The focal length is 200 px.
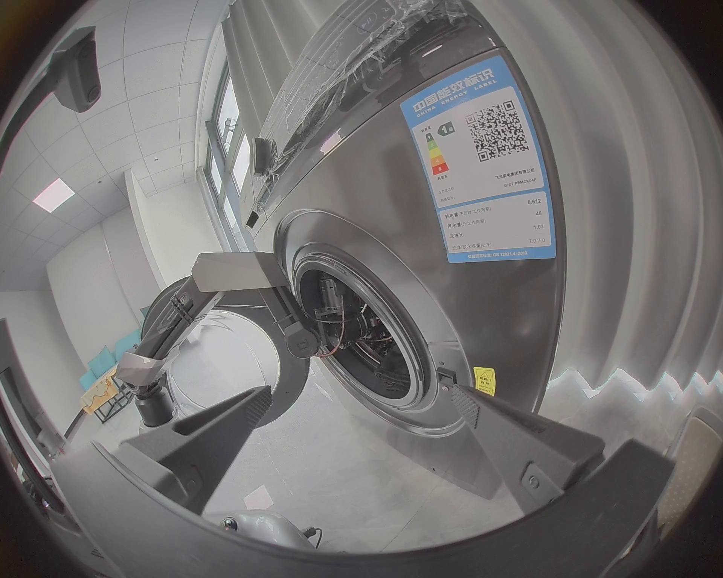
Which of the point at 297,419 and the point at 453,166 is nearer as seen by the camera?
the point at 453,166

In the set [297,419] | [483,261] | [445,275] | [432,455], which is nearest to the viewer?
[483,261]

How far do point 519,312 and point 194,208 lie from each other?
447.0cm

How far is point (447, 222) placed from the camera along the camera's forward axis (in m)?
0.11

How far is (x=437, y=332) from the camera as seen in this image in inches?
6.90

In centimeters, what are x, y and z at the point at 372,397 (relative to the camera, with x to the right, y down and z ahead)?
(2.3, 24.3, 40.1)

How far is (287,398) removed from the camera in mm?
478

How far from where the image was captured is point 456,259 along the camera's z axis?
122 mm

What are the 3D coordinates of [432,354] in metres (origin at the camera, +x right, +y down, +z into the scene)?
(0.075, 0.071, 0.196)

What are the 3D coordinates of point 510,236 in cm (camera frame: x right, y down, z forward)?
(8.2, -2.9, 9.0)

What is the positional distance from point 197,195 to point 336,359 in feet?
14.11

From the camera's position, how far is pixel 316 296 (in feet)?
1.45

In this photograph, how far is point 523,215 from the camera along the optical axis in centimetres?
8.0

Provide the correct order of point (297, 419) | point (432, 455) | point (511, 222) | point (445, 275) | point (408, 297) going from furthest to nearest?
1. point (297, 419)
2. point (432, 455)
3. point (408, 297)
4. point (445, 275)
5. point (511, 222)

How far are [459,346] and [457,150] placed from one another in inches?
5.79

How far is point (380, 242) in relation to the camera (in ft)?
0.55

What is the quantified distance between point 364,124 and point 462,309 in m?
0.15

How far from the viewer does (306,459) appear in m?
0.54

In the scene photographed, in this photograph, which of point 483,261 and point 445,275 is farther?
point 445,275

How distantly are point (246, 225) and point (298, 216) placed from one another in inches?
11.29

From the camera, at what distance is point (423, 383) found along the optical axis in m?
0.23

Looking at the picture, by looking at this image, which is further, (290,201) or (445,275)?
(290,201)

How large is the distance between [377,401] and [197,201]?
173.01 inches
